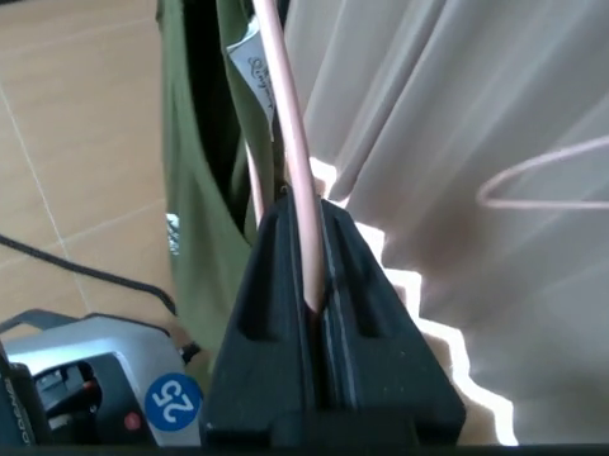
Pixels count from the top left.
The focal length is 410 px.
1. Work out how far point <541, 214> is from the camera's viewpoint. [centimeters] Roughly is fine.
The camera is separated from point <541, 214> by 76 cm.
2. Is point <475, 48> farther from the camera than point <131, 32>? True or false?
false
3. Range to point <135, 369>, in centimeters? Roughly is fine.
In this image, the depth of point <135, 369> is roughly 75 cm.
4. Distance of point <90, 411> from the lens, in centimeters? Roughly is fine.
In camera coordinates, point <90, 411> has a depth of 73 cm.
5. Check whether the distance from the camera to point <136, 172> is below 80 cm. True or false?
false
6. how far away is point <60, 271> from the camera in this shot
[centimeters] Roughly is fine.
In this image, the depth of point <60, 271> is roughly 106 cm.
